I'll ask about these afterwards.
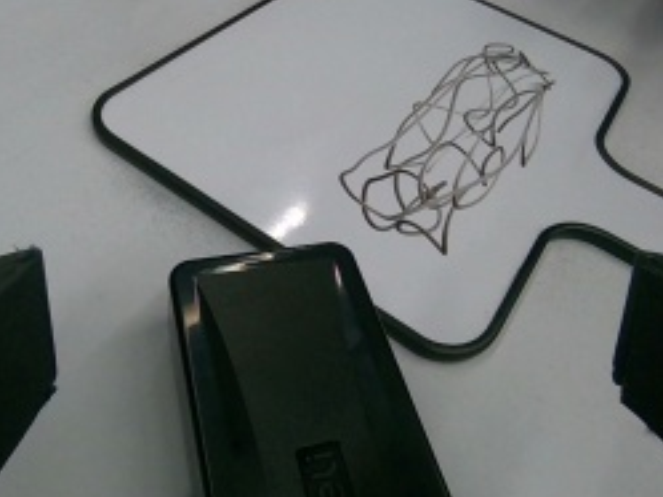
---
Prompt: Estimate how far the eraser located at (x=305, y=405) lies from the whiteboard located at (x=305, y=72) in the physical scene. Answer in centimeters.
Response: A string stretched from the whiteboard located at (x=305, y=72) to the eraser located at (x=305, y=405) would measure 15.9 cm.

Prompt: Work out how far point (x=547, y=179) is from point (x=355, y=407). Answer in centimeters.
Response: The actual distance between point (x=547, y=179) and point (x=355, y=407) is close to 13.9 cm.

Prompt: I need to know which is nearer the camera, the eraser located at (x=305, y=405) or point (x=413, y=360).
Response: Of the eraser located at (x=305, y=405) and point (x=413, y=360), the camera is closer to the eraser located at (x=305, y=405).

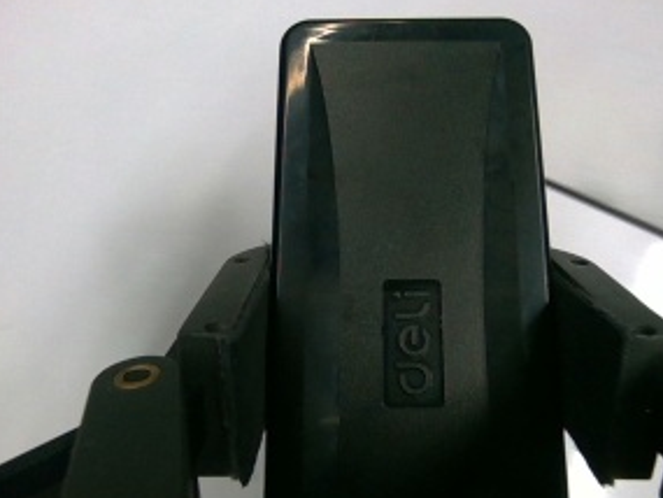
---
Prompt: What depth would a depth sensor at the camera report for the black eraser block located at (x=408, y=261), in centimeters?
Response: The black eraser block located at (x=408, y=261) is at a depth of 7.9 cm.

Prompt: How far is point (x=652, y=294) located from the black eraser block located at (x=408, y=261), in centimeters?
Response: The 3D distance between point (x=652, y=294) and the black eraser block located at (x=408, y=261) comes to 15.1 cm.

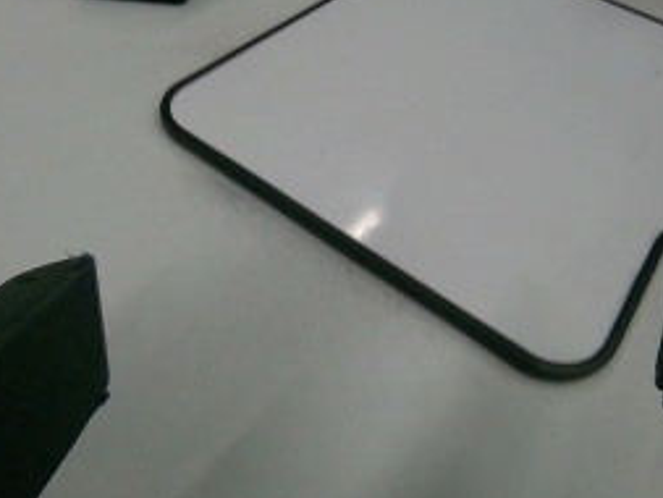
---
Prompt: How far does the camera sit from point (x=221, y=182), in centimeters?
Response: Looking through the camera, point (x=221, y=182) is about 17.9 cm away.

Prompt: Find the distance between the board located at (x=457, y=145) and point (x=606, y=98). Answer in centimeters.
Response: In the real scene, the board located at (x=457, y=145) and point (x=606, y=98) are separated by 7.3 cm, point to point.

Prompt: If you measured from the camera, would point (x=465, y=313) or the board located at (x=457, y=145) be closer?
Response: Of point (x=465, y=313) and the board located at (x=457, y=145), the shallower in depth is point (x=465, y=313).

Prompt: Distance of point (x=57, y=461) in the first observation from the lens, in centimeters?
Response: The estimated depth of point (x=57, y=461) in the first observation from the camera is 13.7 cm.

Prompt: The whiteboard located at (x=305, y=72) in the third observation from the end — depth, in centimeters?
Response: By my estimate, the whiteboard located at (x=305, y=72) in the third observation from the end is 24.4 cm from the camera.

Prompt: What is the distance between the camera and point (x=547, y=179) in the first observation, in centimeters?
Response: The camera depth at point (x=547, y=179) in the first observation is 22.8 cm.

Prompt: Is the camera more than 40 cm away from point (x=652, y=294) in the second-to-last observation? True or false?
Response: False

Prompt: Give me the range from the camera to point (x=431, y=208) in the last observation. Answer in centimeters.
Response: The distance between the lens and point (x=431, y=208) in the last observation is 17.7 cm.

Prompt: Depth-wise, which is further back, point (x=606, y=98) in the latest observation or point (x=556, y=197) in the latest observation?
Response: Of point (x=606, y=98) in the latest observation and point (x=556, y=197) in the latest observation, the more remote from the camera is point (x=606, y=98) in the latest observation.

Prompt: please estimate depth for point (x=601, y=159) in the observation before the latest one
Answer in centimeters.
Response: Point (x=601, y=159) in the observation before the latest one lies at roughly 20.8 cm from the camera.

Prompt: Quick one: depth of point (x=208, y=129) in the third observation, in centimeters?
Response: Point (x=208, y=129) in the third observation has a depth from the camera of 19.1 cm.

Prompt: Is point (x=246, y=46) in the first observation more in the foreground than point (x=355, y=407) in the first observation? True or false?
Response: False

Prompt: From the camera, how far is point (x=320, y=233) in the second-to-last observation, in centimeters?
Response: Looking through the camera, point (x=320, y=233) in the second-to-last observation is about 8.1 cm away.

